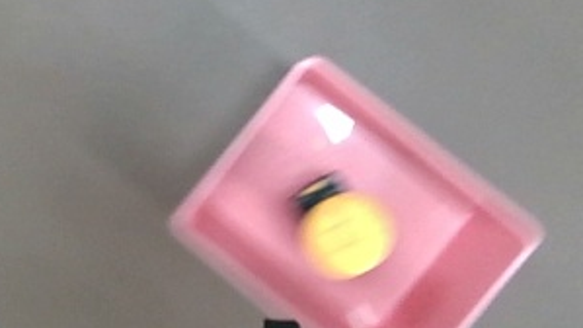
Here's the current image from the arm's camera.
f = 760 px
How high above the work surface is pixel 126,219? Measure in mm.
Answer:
Approx. 0 millimetres
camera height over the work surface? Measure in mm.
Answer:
Approx. 438 millimetres
